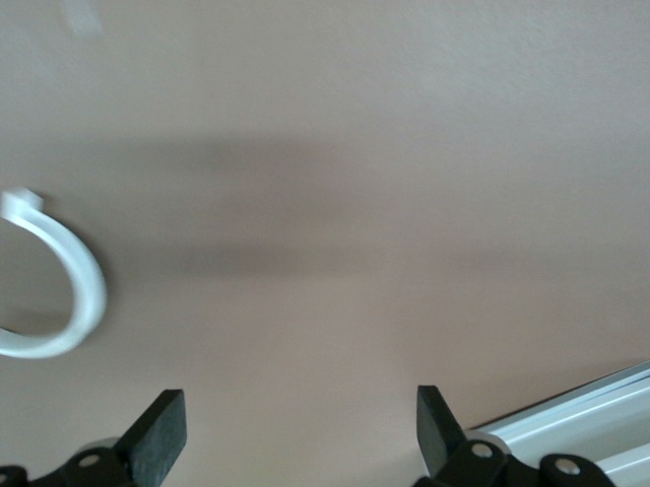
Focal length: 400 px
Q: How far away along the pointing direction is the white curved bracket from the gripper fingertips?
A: about 19.7 cm
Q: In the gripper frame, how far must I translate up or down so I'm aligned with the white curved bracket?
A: up: 8.4 cm
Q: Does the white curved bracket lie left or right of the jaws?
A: left
